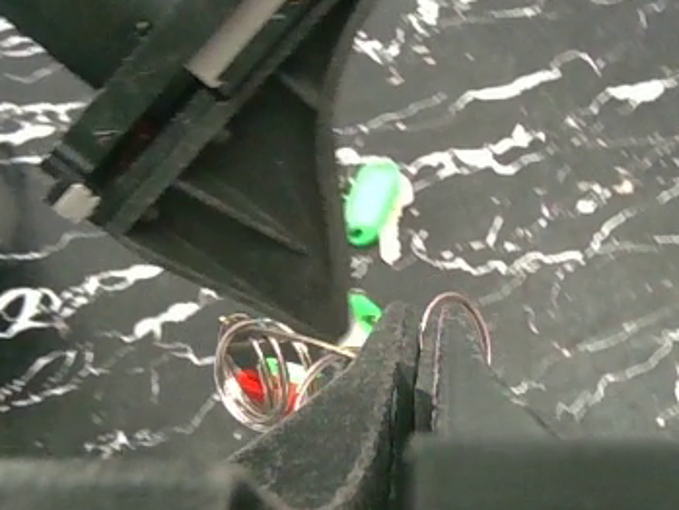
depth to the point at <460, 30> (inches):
19.0
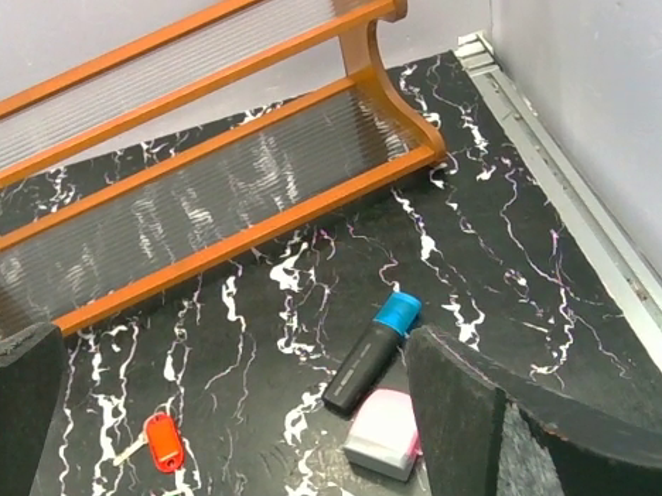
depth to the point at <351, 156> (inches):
25.3
